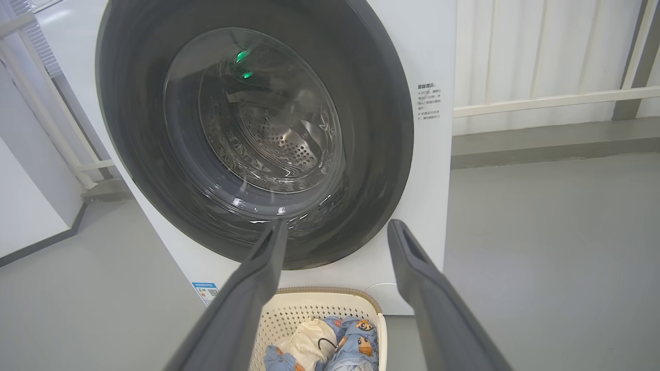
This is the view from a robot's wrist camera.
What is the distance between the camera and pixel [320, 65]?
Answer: 30.8cm.
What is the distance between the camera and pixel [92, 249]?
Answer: 115.1cm.
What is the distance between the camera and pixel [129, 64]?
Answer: 34.4cm.
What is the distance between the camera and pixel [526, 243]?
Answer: 71.1cm.
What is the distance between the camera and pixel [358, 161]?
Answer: 35.7cm.
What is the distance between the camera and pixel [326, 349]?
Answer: 50.1cm.
